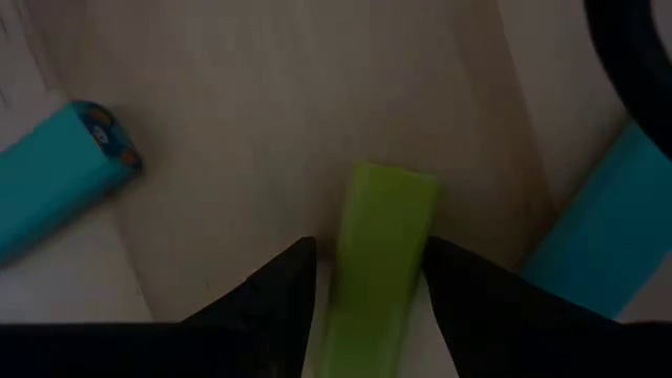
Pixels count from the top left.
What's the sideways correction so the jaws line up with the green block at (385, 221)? right: 3 millimetres
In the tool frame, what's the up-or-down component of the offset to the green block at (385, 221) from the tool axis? up: 15 millimetres
